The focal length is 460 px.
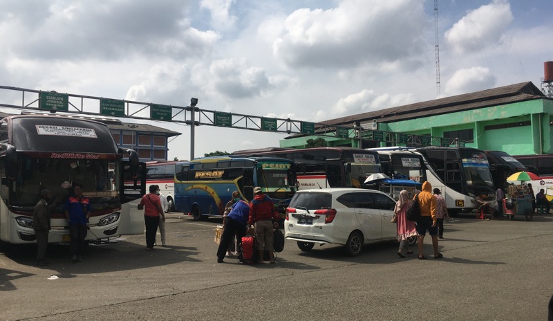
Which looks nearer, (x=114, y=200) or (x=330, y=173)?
(x=114, y=200)

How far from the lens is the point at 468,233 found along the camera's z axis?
17.1 metres

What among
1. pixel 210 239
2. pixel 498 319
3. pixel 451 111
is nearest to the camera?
pixel 498 319

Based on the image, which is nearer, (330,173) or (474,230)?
(474,230)

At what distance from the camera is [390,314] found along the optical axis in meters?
6.36

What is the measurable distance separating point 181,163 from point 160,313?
1885 cm

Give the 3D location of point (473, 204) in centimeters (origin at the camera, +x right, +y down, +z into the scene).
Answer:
(1045, 233, 2467)

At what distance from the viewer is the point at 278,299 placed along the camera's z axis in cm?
727

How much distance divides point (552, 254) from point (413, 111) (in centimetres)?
4661

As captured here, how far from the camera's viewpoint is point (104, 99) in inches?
1063

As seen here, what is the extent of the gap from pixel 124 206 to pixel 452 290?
361 inches

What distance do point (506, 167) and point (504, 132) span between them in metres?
19.1

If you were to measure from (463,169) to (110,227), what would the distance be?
19.2 m

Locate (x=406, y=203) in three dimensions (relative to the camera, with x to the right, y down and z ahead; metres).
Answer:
(3.26, 1.08, 11.61)

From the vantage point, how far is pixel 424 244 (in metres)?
13.9

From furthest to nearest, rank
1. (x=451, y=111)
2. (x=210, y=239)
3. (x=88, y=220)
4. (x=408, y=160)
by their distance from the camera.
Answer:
(x=451, y=111)
(x=408, y=160)
(x=210, y=239)
(x=88, y=220)

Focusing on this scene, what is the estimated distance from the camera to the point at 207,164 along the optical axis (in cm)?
2284

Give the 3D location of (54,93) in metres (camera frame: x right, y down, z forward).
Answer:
(-11.98, -3.61, 25.11)

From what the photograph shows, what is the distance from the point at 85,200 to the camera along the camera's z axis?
37.2ft

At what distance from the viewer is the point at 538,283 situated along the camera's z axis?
27.1 ft

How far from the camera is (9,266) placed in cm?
1063

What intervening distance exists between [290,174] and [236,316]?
14767 millimetres

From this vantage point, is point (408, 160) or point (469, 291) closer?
point (469, 291)
